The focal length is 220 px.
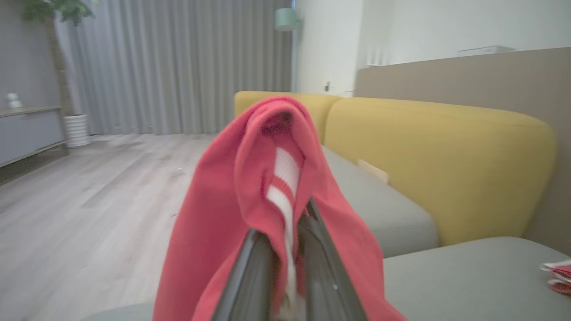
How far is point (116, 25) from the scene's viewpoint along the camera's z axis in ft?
9.208

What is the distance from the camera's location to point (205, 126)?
11.630 feet

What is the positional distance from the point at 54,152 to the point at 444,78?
11.506 ft

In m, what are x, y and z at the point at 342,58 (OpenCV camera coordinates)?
(0.524, -1.010, 1.958)

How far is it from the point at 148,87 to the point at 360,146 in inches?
129.49

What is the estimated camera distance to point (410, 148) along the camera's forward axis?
33.86 inches

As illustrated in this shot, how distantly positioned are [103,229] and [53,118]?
5.801 ft

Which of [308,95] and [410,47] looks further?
[308,95]

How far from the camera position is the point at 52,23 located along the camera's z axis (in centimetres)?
215.2

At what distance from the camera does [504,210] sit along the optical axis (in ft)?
2.050

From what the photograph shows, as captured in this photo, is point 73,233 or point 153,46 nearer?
point 73,233

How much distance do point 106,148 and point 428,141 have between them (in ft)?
10.279

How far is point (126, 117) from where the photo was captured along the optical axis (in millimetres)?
3208

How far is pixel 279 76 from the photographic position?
358.4 cm

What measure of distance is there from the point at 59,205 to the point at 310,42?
2.880m

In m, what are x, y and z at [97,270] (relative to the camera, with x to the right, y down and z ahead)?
(-0.759, 0.410, 0.846)

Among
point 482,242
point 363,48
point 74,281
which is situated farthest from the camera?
point 363,48

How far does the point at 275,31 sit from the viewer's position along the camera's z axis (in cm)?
335.3

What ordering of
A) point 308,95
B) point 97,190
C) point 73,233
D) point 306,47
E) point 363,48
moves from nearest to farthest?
point 73,233, point 97,190, point 363,48, point 308,95, point 306,47

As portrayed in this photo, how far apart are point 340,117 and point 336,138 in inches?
5.66

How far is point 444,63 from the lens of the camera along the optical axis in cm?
101.8

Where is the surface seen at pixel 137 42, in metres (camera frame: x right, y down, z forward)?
(-2.047, -1.778, 2.934)

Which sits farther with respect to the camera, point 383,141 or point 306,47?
point 306,47
